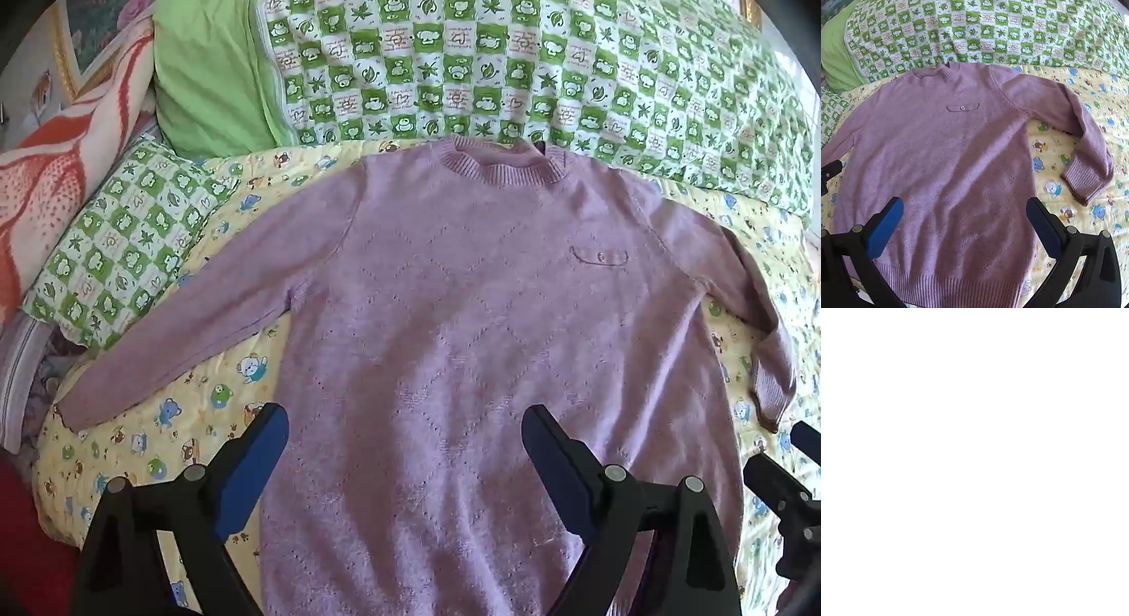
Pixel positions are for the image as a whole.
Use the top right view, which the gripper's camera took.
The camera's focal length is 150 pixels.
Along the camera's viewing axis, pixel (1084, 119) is 23 cm out.
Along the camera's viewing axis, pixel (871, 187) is 25 cm out.
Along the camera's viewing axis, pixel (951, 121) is 32 cm out.
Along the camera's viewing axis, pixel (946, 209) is 24 cm out.
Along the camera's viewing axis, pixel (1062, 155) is 26 cm out.
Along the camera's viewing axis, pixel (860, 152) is 31 cm out.
